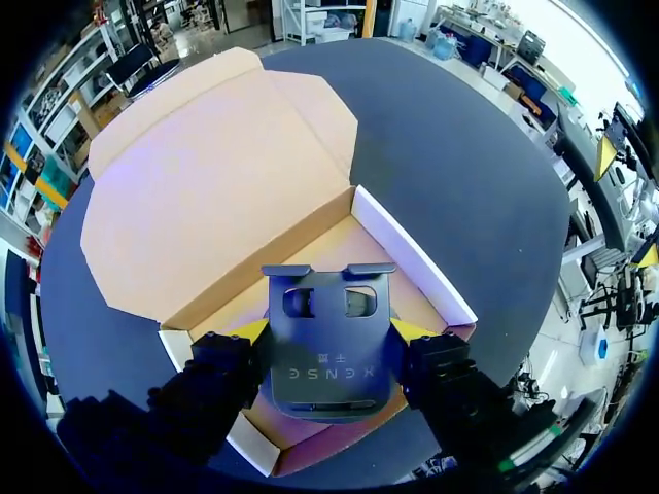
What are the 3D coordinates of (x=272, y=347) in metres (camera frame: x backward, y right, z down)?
(-0.085, -0.026, 0.047)

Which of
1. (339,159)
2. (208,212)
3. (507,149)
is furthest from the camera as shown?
(507,149)

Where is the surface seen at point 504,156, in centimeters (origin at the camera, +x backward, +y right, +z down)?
(-24.5, 27.4, -13.4)

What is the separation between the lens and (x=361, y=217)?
0.177 metres

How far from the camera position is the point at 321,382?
0.079m

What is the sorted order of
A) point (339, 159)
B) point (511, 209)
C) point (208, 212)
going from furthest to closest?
point (511, 209), point (339, 159), point (208, 212)

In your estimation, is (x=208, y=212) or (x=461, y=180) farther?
(x=461, y=180)

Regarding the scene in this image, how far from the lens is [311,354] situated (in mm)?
84

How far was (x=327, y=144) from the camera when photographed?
0.146 m

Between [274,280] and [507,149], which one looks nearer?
[274,280]

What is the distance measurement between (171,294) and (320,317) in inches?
4.19

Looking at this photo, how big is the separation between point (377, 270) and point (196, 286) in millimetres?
113

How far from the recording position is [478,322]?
16.0 centimetres

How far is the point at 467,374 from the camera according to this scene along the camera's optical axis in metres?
0.053

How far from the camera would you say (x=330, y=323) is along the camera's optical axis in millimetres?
88

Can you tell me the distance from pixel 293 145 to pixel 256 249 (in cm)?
7.5

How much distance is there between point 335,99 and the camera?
14.8 cm

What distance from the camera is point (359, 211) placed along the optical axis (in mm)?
173

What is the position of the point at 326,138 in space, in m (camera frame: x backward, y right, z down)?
(-0.146, -0.003, -0.075)

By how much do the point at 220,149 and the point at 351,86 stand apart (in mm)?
261

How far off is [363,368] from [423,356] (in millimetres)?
30

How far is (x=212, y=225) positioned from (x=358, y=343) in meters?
0.110

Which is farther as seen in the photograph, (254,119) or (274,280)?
(254,119)
